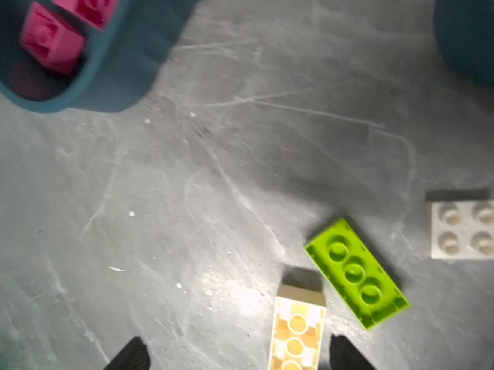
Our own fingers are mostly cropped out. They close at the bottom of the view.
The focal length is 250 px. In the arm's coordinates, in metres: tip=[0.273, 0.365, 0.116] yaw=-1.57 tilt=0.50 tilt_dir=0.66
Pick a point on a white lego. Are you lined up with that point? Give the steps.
White lego: pixel (463, 223)
Going straight down, the gripper lands at: (273, 266)
Error right in the image ≈ 0.109 m
Error up in the image ≈ 0.036 m
Image right, in the arm's axes = (cos(yaw), sin(yaw)) = (cos(-1.57), sin(-1.57)) = (0.001, -1.000)
Image up, in the arm's axes = (-sin(yaw), cos(yaw)) = (1.000, 0.001)
Move = error right * image right + error up * image up = 0.109 * (0.001, -1.000) + 0.036 * (1.000, 0.001) = (0.036, -0.109) m
New position = tip + move = (0.273, 0.365) + (0.036, -0.109) = (0.309, 0.256) m
Distance to move = sqrt(0.036^2 + (-0.109)^2) = 0.115 m
Lined up (within 0.02 m)? 0.115 >= 0.02, so no
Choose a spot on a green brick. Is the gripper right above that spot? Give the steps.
Green brick: pixel (347, 263)
Going straight down, the gripper lands at: (273, 266)
Error right in the image ≈ 0.049 m
Error up in the image ≈ 0.009 m
Image right, in the arm's axes = (cos(yaw), sin(yaw)) = (cos(-1.57), sin(-1.57)) = (0.001, -1.000)
Image up, in the arm's axes = (-sin(yaw), cos(yaw)) = (1.000, 0.001)
Move = error right * image right + error up * image up = 0.049 * (0.001, -1.000) + 0.009 * (1.000, 0.001) = (0.009, -0.049) m
New position = tip + move = (0.273, 0.365) + (0.009, -0.049) = (0.282, 0.316) m
Distance to move = sqrt(0.009^2 + (-0.049)^2) = 0.050 m
Lined up (within 0.02 m)? 0.050 >= 0.02, so no
